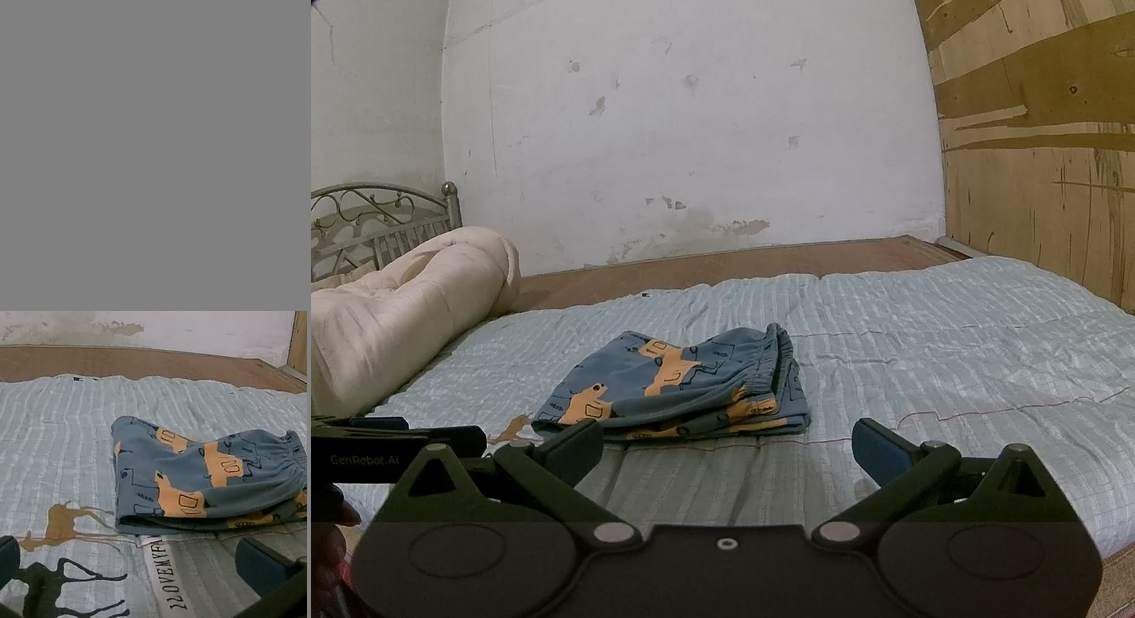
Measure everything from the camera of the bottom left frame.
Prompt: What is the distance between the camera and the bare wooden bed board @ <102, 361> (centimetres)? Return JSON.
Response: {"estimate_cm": 109}

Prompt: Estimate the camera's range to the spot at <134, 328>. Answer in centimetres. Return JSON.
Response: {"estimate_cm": 139}

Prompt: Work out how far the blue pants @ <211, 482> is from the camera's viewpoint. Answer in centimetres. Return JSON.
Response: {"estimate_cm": 32}

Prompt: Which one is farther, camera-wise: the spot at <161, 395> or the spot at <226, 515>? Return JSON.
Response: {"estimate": "spot at <161, 395>"}

